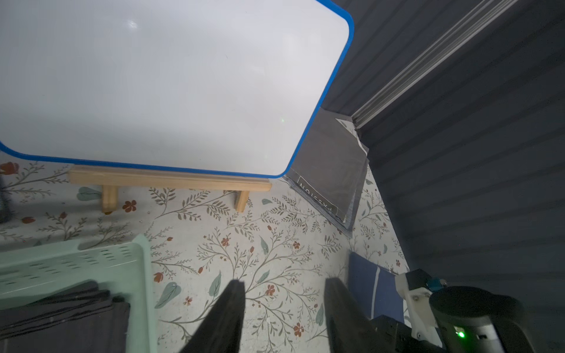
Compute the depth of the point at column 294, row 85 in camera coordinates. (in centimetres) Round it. 23cm
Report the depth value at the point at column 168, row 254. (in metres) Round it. 0.28m
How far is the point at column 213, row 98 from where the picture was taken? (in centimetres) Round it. 21cm
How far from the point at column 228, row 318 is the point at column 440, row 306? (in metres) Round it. 0.24m
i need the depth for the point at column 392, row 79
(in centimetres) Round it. 59cm
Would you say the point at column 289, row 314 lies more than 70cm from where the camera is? no
